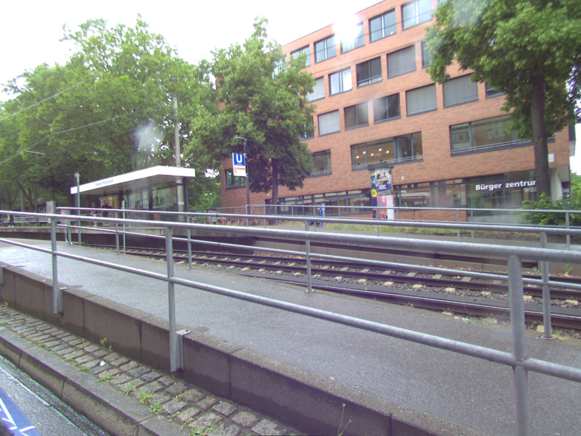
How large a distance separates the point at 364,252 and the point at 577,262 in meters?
5.32

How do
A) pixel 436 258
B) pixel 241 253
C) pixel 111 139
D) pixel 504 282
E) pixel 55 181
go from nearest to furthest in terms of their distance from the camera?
pixel 504 282 < pixel 436 258 < pixel 241 253 < pixel 111 139 < pixel 55 181

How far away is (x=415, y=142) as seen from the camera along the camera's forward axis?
32.1 meters

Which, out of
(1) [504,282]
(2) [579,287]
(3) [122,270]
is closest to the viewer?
(3) [122,270]

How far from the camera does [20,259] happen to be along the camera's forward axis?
665cm

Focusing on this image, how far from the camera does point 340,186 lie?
104 ft

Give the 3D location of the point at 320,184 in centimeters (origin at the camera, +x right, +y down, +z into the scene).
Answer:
(267, -291, 3289)

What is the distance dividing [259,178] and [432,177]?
41.9 feet

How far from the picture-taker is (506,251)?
930 cm

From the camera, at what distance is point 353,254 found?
11.9 metres

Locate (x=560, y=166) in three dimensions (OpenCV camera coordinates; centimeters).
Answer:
(1655, -308, 2244)

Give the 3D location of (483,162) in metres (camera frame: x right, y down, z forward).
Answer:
(13.15, -3.68, 24.87)

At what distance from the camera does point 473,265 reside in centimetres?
972

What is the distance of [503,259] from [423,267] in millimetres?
1998

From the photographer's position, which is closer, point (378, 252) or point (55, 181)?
point (378, 252)

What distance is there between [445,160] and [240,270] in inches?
816

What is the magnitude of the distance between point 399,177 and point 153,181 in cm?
1825

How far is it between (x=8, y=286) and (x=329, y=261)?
8.68m

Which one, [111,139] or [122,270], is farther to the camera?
[111,139]

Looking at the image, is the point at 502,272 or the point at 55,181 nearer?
the point at 502,272

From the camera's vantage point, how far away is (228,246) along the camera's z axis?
16.0m

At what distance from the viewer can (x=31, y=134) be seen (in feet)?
94.0

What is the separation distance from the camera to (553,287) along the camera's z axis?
24.9 ft
